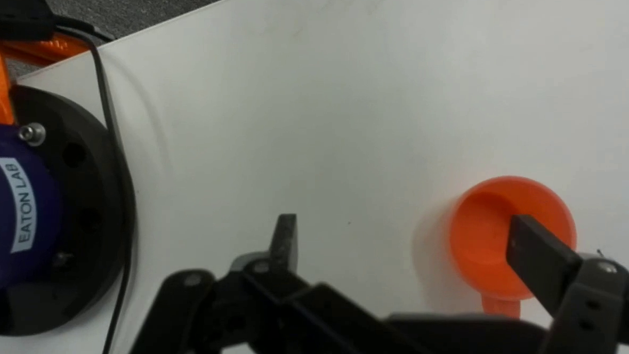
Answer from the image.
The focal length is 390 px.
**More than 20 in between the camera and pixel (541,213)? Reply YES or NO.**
NO.

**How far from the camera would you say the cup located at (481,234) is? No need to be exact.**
8 in.

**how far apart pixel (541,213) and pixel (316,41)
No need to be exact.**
6 in.

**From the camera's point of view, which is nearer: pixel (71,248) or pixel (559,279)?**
Pixel (559,279).

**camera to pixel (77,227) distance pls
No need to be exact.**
9 in.

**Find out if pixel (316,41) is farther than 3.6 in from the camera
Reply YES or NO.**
YES.

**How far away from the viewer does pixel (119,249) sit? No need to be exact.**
9 in.

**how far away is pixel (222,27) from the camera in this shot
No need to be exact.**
9 in.

